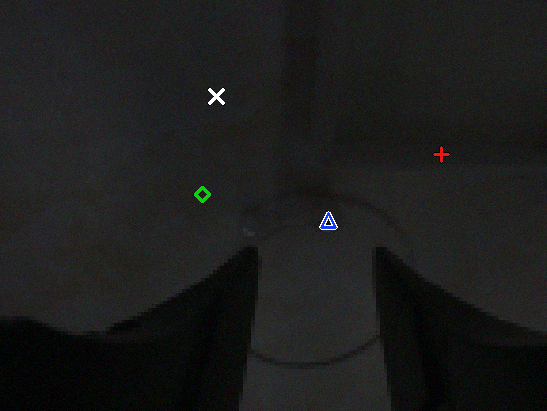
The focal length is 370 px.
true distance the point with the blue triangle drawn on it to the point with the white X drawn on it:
76 millimetres
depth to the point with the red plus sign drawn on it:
148 millimetres
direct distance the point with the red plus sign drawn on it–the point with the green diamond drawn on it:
105 millimetres
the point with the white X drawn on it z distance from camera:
151 millimetres
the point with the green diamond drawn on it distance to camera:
169 millimetres
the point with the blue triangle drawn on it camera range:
179 millimetres
